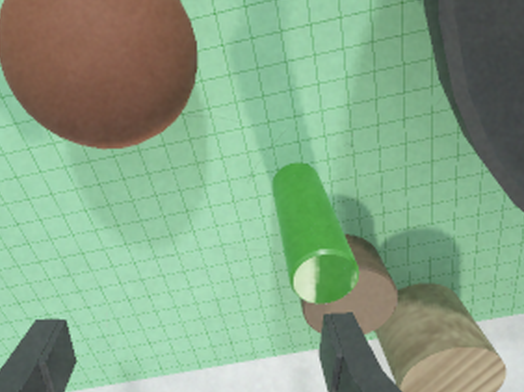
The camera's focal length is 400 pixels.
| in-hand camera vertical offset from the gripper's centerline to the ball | Up: 0.08 m |
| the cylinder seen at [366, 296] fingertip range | 0.07 m |
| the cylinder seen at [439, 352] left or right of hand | Right |
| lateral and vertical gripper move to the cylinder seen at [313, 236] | Right: 0.03 m, up: 0.03 m |
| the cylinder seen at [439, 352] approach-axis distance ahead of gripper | 0.02 m |
